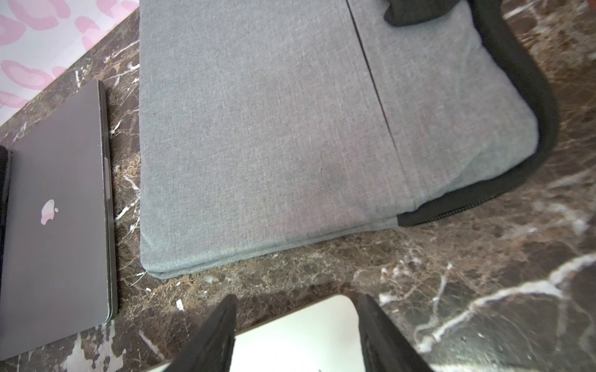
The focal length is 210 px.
How far away along the pointing direction is the laptop near (59, 297) from the gripper fingertips (cm)? Answer: Approximately 9.9 cm.
How far must I translate sideways so my jaws align with the laptop near (59, 297) (cm)? Answer: 27.8 cm to the left.
